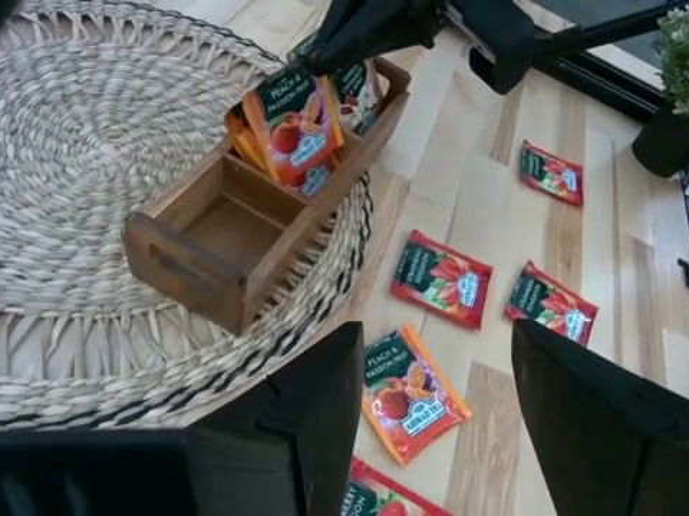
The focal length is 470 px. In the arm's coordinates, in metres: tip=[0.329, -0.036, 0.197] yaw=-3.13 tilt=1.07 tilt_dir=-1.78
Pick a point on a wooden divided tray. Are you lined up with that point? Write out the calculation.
Wooden divided tray: at (216, 238)
Going straight down, the gripper lands at: (288, 507)
Error right in the image: about -0.074 m
Error up in the image: about 0.154 m
Image right, in the arm's axes = (cos(yaw), sin(yaw)) = (cos(-3.13), sin(-3.13)) = (-1.000, -0.012)
Image up, in the arm's axes = (-sin(yaw), cos(yaw)) = (0.012, -1.000)
Move = error right * image right + error up * image up = -0.074 * (-1.000, -0.012) + 0.154 * (0.012, -1.000) = (0.076, -0.153) m
Target = tip + move = (0.329, -0.036) + (0.076, -0.153) = (0.405, -0.189) m
Distance to move = sqrt(0.076^2 + (-0.153)^2) = 0.171 m
Lined up (within 0.02 m)? 0.171 >= 0.02, so no
